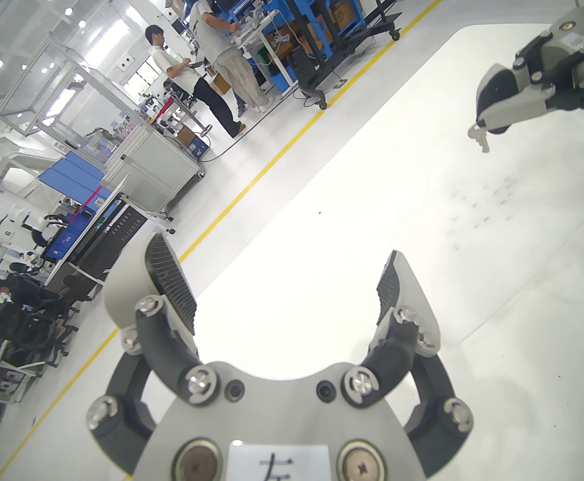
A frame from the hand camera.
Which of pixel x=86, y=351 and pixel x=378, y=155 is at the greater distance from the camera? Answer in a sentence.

Pixel x=86, y=351, it's more distant.

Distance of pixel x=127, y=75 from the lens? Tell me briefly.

Maybe 15.1 feet.

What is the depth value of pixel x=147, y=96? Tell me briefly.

Close to 16.0 feet.

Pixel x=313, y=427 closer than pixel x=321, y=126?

yes

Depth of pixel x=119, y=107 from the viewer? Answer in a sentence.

It's about 7.9 feet away.

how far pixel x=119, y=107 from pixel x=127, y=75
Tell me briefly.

About 11.4 feet, straight-line.

